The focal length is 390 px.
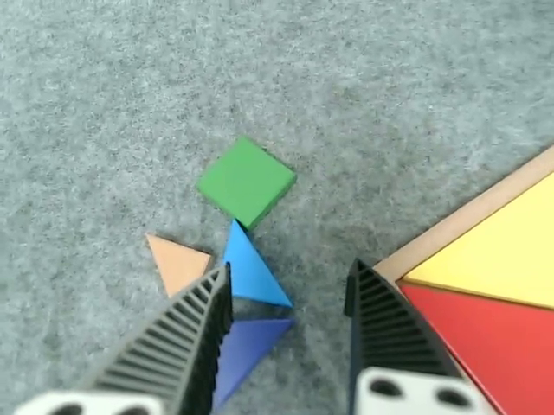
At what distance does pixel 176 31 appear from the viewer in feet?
0.71

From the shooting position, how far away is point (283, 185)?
6.67 inches

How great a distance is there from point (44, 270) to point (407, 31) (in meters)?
0.20

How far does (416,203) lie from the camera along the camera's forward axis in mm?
171

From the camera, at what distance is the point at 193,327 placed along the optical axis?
9.5 centimetres

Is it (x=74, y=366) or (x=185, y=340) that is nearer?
(x=185, y=340)

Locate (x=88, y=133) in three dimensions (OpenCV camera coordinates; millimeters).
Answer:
(-91, -36, 201)

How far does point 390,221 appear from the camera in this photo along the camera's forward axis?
0.553 feet

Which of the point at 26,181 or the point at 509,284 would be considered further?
the point at 26,181

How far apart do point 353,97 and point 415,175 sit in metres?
0.05

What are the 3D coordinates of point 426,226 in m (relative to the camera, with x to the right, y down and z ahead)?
(0.067, 0.010, 0.167)

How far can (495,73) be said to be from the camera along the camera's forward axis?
0.19 meters

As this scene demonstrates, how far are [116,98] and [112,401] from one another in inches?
6.73

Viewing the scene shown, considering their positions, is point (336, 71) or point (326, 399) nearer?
point (326, 399)

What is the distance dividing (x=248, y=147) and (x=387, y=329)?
0.350 ft

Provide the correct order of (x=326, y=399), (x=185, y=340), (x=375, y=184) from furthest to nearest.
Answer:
(x=375, y=184), (x=326, y=399), (x=185, y=340)

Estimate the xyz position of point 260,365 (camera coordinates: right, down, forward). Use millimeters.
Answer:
(-3, 62, 152)

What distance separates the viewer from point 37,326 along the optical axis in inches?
6.60

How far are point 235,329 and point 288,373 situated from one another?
2.7 centimetres

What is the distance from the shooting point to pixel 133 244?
17.6cm

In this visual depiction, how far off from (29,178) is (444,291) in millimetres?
196

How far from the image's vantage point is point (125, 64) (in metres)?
0.21

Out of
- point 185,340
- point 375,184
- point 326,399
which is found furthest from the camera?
point 375,184
